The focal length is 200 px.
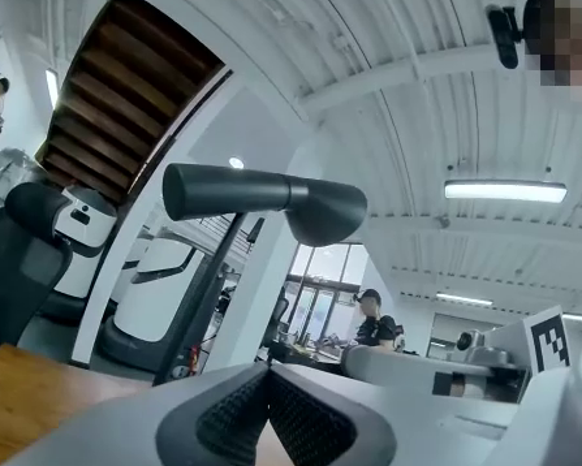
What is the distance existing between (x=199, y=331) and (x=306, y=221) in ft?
4.825

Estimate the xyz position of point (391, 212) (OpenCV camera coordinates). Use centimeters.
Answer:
(144.3, -32.0, 276.3)

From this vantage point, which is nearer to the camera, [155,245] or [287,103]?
[155,245]

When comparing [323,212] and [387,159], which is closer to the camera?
[323,212]

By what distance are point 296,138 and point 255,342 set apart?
182.2cm

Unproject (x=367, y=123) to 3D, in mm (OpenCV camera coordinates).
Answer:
(740, -1066, 1789)

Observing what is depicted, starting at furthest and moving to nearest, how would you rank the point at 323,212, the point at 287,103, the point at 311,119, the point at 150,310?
the point at 311,119 > the point at 287,103 > the point at 150,310 > the point at 323,212

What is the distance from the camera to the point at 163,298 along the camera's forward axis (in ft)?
3.699

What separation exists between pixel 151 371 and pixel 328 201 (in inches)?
63.28

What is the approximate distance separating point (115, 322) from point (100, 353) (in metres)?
0.258

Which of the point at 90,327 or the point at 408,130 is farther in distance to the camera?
the point at 408,130

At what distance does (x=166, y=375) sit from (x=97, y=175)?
2.957m

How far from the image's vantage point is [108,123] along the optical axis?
147.8 cm

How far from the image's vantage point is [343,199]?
0.290 metres

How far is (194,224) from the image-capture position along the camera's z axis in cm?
638.5

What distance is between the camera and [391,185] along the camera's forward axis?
92.61 inches

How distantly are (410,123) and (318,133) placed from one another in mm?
857

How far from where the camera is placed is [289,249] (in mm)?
1474

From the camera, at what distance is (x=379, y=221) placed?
113.26 inches

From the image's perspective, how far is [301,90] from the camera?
1.716 m

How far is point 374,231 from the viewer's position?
2.946 metres

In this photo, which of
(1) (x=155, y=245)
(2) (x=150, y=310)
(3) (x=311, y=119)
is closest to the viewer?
(2) (x=150, y=310)

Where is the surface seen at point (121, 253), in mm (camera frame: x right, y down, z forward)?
(-891, 74, 821)
